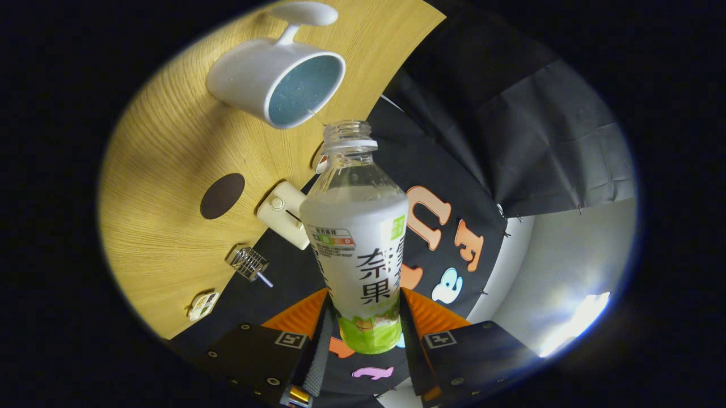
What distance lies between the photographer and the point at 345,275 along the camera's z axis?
0.298 feet

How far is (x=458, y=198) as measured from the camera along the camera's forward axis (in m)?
0.965

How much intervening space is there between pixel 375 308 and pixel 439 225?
84.3cm

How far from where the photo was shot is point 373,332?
4.24 inches

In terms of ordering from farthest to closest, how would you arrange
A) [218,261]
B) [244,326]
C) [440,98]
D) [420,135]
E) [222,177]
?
[420,135]
[440,98]
[218,261]
[222,177]
[244,326]

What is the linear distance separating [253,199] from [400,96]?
35.66 inches

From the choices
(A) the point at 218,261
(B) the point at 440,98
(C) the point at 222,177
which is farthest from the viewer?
(B) the point at 440,98

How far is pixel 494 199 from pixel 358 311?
139.0cm

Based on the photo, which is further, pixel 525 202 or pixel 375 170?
pixel 525 202

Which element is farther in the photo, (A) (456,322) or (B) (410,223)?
(B) (410,223)

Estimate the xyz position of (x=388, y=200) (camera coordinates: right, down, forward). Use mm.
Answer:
(9, -5, 81)

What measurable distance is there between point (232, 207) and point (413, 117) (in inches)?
38.60

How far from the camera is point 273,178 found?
37.0 cm

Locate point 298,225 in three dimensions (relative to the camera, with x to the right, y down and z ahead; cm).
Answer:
(-15.8, 3.9, 40.3)

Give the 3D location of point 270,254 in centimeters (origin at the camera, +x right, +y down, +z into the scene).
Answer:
(-33.6, 17.3, 56.5)

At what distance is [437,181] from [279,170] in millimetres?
789

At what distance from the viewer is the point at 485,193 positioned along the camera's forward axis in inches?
43.51

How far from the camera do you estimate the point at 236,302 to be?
47.2cm

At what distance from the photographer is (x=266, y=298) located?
0.524 m

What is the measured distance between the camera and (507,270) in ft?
4.894

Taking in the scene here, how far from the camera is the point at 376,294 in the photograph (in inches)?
3.81

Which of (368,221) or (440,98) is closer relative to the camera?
(368,221)

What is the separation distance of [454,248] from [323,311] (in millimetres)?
940
